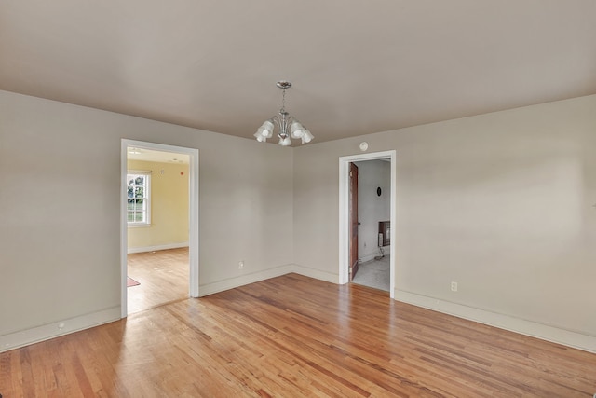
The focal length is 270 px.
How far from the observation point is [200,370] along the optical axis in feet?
7.75

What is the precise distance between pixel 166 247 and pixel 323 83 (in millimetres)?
7444

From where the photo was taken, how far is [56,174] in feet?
9.55

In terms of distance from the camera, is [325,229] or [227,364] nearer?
[227,364]

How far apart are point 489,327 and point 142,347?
12.6ft

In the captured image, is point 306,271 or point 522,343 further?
point 306,271

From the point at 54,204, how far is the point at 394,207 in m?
4.24

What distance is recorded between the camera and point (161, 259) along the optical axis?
22.0 ft

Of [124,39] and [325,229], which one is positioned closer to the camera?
[124,39]

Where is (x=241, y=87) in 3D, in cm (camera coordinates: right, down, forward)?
(-52, -103, 249)

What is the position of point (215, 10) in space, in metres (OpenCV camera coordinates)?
(-0.44, -1.01, 1.46)

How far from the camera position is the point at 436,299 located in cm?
367

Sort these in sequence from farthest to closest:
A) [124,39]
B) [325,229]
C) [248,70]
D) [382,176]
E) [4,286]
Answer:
[382,176]
[325,229]
[4,286]
[248,70]
[124,39]

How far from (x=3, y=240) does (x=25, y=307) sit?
70 centimetres

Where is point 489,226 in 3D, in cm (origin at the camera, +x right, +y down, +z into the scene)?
(231, 34, 327)

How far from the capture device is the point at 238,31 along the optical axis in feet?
5.38

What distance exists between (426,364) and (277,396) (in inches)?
53.9

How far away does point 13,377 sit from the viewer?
225 cm

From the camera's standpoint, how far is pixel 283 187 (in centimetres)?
536

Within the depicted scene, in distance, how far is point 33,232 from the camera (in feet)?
9.12

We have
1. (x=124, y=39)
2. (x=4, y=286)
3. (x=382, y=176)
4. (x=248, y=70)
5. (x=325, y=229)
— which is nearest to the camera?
(x=124, y=39)

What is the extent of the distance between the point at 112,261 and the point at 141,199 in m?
5.02

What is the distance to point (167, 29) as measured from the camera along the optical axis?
1626 millimetres
